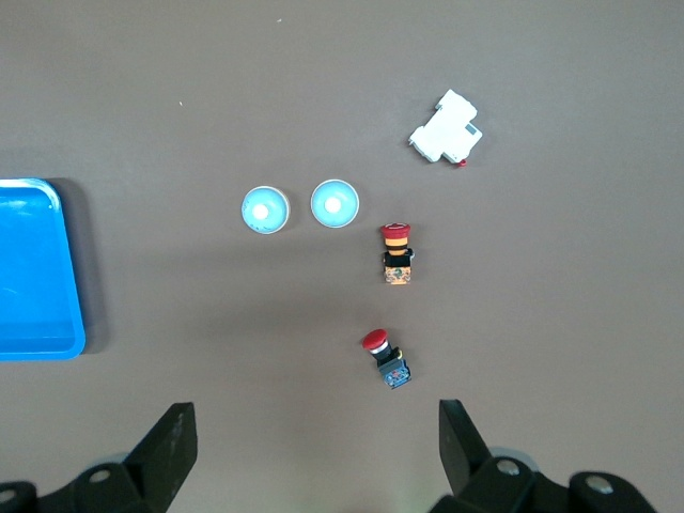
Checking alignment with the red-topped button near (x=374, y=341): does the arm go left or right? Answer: right
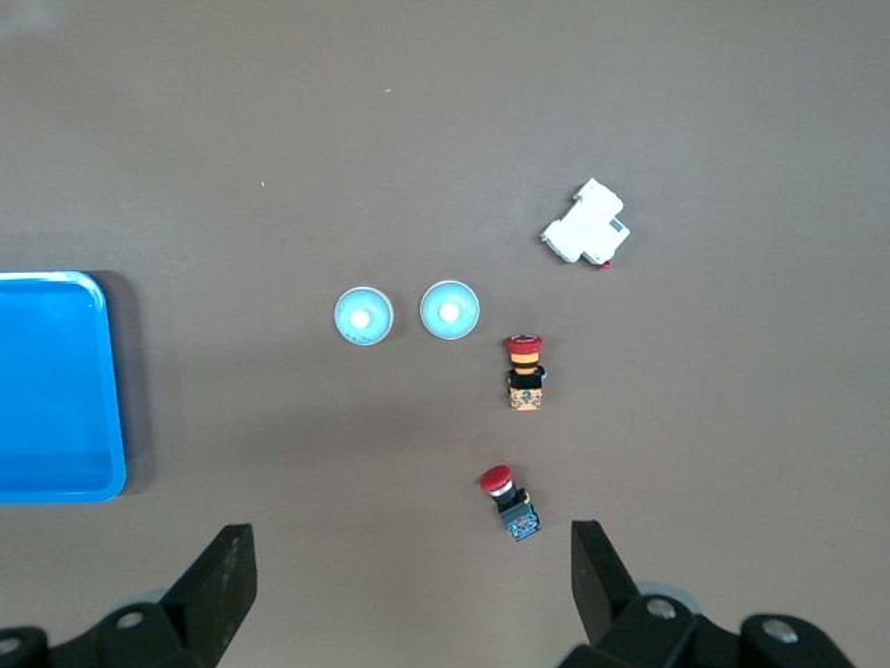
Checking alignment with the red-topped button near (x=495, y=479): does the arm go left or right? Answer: right
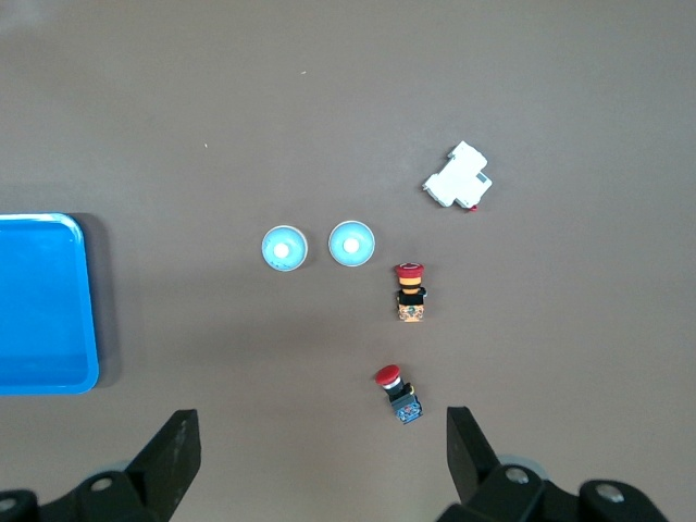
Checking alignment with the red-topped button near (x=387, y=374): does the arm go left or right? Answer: right
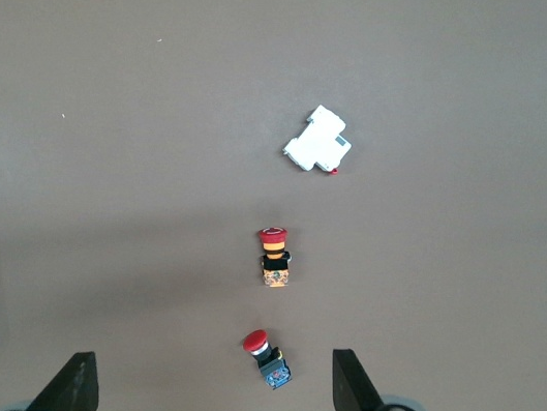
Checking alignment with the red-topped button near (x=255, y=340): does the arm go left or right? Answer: right
